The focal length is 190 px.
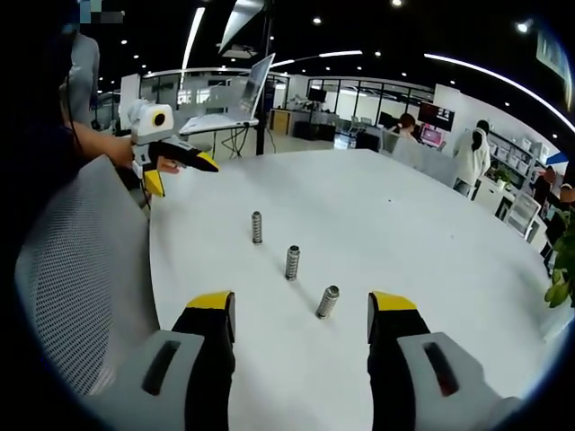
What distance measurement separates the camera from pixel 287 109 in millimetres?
5037

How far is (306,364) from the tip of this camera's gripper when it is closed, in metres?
0.108

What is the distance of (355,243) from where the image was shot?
346mm

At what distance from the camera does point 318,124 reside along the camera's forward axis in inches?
195.02

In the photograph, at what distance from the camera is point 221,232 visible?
1.087 ft

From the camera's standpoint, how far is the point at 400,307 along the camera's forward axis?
7.9 cm

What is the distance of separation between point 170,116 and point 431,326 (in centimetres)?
53.9

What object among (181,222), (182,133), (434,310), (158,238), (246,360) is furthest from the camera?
(182,133)

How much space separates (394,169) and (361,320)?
0.881 meters

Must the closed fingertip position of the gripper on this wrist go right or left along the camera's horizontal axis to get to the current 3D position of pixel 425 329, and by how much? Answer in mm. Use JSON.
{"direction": "right", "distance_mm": 53}

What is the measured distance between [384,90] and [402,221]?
19.193 ft

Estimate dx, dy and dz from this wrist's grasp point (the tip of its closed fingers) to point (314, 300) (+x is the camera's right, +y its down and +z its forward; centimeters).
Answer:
(2.1, 5.7, 10.8)

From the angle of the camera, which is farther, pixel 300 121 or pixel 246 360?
pixel 300 121

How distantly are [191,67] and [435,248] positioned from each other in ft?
22.042

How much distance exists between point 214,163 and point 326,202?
287 mm

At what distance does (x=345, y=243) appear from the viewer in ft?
1.123

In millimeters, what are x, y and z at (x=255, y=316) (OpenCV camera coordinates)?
(-48, 129, 204)

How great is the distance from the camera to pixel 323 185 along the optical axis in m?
0.564

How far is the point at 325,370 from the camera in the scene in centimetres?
15.0

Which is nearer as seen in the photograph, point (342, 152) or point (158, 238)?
point (158, 238)

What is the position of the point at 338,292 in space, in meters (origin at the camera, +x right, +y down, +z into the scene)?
(0.045, 0.085, 0.182)

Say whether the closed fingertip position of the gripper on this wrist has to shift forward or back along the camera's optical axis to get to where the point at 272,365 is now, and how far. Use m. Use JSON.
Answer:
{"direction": "forward", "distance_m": 0.026}

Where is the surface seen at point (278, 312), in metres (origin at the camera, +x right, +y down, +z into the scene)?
(-0.020, 0.126, 0.214)

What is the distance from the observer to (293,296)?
0.775 ft

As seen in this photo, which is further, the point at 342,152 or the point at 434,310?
the point at 342,152

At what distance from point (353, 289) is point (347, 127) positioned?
5778 mm

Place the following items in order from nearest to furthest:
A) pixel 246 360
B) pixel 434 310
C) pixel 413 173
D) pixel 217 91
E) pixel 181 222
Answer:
1. pixel 246 360
2. pixel 434 310
3. pixel 181 222
4. pixel 413 173
5. pixel 217 91
